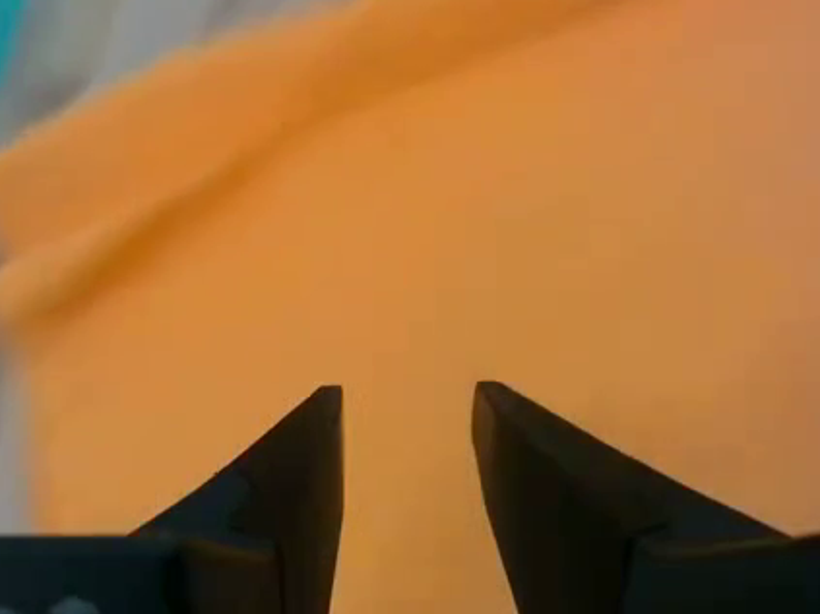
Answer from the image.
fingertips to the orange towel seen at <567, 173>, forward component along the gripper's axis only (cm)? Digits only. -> 7.4
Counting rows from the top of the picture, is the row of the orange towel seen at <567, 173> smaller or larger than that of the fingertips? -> smaller
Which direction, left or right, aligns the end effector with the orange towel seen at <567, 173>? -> right
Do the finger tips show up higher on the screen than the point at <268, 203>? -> no
